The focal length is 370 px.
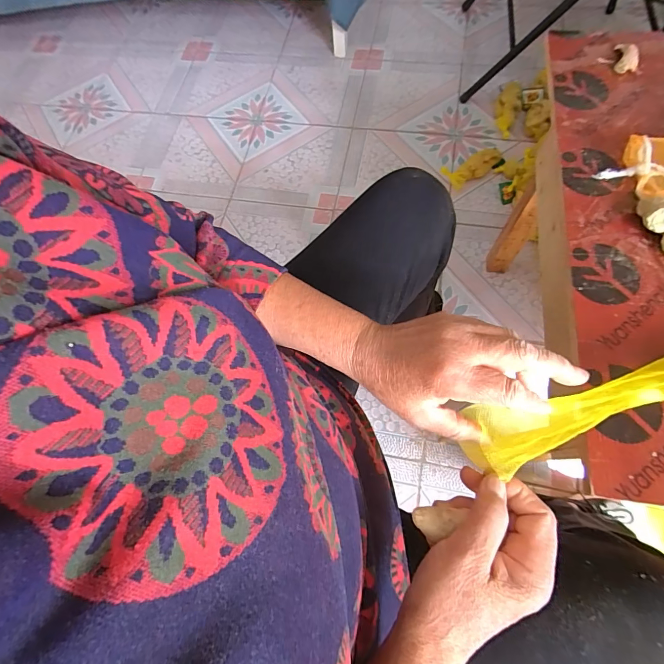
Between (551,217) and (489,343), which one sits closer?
(489,343)

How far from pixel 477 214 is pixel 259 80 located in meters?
0.870

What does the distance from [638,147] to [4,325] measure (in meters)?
0.586

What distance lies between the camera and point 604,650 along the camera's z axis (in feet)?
0.926

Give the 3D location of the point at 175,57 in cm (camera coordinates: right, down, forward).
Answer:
(-57.1, -100.4, 134.9)

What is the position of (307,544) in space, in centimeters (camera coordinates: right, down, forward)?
(-1.2, 10.3, 17.8)

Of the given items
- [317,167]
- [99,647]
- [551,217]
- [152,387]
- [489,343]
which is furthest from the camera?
[317,167]

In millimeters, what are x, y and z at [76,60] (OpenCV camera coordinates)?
(-992, -1054, 1433)

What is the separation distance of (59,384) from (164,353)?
4.1 cm

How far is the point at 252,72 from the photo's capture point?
126.7cm

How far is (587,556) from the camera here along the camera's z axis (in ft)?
1.085

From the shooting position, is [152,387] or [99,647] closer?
[99,647]

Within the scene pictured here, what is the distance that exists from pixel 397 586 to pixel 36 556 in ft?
0.908

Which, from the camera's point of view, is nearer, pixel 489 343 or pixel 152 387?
pixel 152 387

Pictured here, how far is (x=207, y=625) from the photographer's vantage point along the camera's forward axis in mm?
134

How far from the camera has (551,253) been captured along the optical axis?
55.7cm

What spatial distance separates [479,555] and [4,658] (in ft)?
0.718

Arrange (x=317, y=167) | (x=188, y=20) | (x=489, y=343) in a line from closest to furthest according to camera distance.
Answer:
(x=489, y=343) → (x=317, y=167) → (x=188, y=20)

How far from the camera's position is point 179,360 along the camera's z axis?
0.172m

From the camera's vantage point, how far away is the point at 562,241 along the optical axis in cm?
54.8

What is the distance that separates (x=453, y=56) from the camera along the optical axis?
128.2 cm

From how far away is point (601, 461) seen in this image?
12.84 inches

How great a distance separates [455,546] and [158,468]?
182 millimetres
